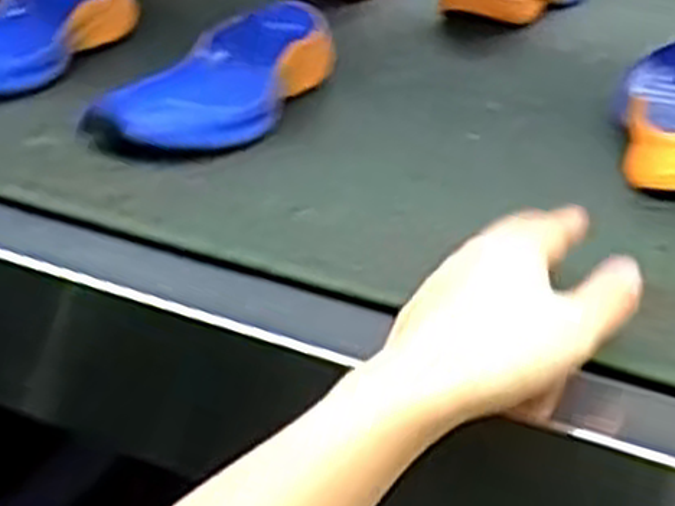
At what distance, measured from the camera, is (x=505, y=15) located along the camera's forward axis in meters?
0.90

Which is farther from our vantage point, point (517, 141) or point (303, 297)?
point (517, 141)

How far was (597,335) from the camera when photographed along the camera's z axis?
0.41 metres

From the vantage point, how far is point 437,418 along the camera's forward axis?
380mm

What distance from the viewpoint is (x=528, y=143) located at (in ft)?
2.24

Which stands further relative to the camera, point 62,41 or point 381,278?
point 62,41

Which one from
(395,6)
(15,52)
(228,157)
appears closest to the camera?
(228,157)

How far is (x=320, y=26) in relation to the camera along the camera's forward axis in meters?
0.79

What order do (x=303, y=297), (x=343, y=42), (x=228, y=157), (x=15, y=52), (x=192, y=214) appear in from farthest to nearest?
(x=343, y=42) > (x=15, y=52) > (x=228, y=157) > (x=192, y=214) > (x=303, y=297)

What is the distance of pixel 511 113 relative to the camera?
2.420 ft

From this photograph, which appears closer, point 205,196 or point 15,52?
point 205,196

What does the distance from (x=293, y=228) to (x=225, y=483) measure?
23.2cm

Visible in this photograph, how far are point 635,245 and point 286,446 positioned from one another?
26.9cm

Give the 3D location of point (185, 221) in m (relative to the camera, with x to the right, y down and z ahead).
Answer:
(-0.077, -0.017, 0.571)

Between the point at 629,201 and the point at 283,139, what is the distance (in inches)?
8.62

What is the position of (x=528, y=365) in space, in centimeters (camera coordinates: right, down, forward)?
(7.0, 4.1, 39.5)

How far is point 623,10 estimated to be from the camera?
0.96 meters

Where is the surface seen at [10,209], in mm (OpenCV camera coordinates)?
(-167, -23, 587)

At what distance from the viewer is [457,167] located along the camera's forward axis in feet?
2.13

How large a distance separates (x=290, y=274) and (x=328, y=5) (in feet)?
1.60

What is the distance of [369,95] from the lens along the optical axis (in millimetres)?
766

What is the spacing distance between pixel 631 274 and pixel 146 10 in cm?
54.4

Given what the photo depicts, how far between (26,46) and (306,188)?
0.26 meters
